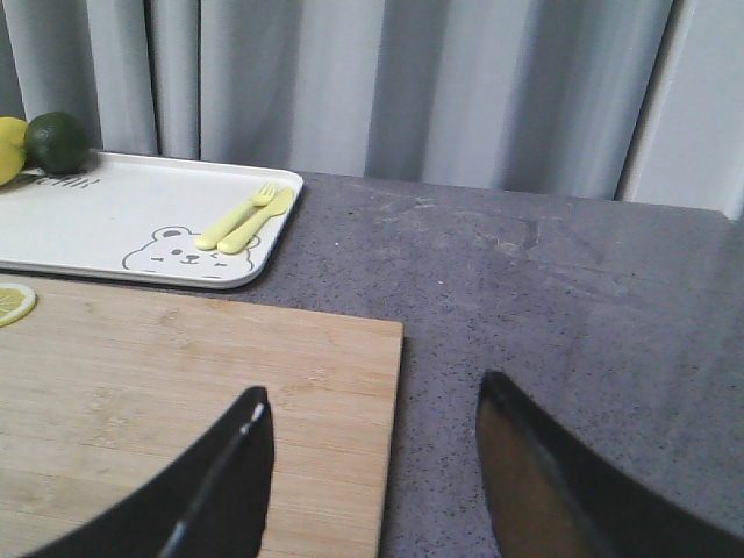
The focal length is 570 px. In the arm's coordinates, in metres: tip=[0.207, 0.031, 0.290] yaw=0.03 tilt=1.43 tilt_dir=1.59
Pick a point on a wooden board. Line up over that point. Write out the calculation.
Wooden board: pixel (173, 408)
Going straight down, the gripper lands: below the image
Offset right in the image ≈ -0.116 m
Offset up in the image ≈ 0.174 m
Image right, in the arm's axes = (cos(yaw), sin(yaw)) = (cos(0.03), sin(0.03)) = (1.000, 0.030)
Image up, in the arm's axes = (-sin(yaw), cos(yaw)) = (-0.030, 1.000)
Move = offset right × image right + offset up × image up = -0.116 × (1.000, 0.030) + 0.174 × (-0.030, 1.000) = (-0.121, 0.171) m
Goal = tip + move = (0.207, 0.031) + (-0.121, 0.171) = (0.086, 0.202) m
Distance to move = √((-0.121)² + 0.171²) = 0.209 m
Lined up already (within 0.02 m)? 0.209 ≥ 0.02, so no
